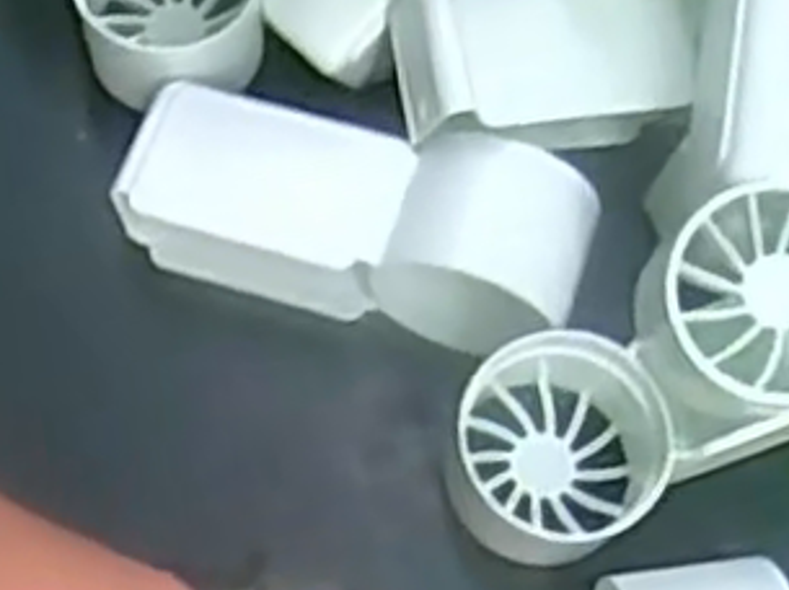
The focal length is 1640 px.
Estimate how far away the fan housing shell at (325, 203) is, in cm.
33.4
